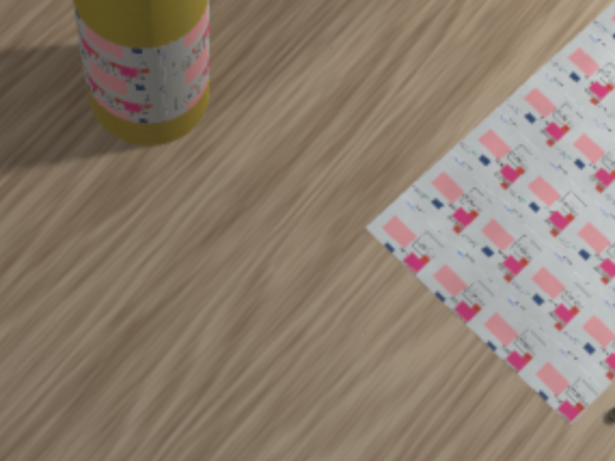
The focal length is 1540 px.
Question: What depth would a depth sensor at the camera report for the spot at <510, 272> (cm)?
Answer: Around 114.1 centimeters

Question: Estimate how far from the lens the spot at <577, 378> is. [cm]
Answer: Around 111.5 centimeters

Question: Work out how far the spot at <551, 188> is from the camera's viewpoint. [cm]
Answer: Around 116.7 centimeters

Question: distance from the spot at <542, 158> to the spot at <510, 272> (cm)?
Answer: Around 9.8 centimeters

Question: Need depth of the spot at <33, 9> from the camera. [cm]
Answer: Around 119.2 centimeters

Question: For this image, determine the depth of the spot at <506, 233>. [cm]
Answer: Around 115.2 centimeters

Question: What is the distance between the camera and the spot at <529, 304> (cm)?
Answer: Around 113.3 centimeters

